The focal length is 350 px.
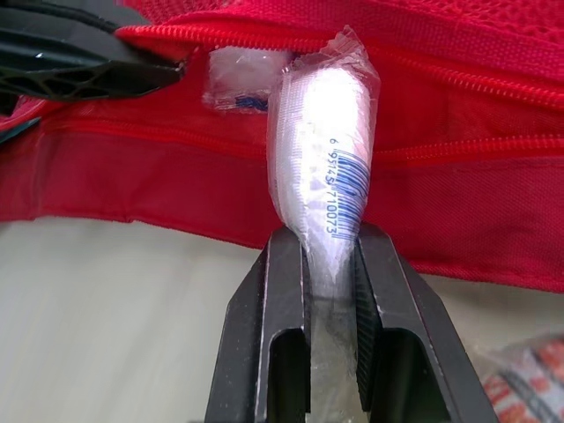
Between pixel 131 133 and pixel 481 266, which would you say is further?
pixel 131 133

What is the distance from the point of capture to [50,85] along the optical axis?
12.1 cm

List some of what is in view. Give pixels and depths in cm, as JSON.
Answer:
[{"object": "zip", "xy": [458, 79], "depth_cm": 9.6}, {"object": "white packet", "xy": [322, 159], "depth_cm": 8.2}]

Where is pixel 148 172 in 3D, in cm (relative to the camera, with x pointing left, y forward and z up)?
(6.1, 15.3, 1.6)

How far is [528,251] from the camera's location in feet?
0.29

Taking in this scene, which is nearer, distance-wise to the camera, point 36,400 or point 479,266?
point 479,266

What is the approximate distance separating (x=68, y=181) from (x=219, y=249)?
9.3 cm

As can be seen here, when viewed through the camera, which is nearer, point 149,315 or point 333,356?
point 333,356

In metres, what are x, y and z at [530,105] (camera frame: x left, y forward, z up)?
(-0.066, 0.090, 0.027)

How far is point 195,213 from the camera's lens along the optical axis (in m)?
0.14

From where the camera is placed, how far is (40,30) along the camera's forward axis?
4.25 inches

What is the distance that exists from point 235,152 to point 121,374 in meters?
0.10

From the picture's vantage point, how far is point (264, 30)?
3.99 inches

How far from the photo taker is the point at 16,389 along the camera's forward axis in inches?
5.74

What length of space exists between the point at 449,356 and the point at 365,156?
0.160 ft

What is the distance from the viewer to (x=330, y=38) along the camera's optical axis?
9.4cm

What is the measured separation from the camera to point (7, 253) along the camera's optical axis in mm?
184

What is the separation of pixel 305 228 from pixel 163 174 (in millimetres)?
95
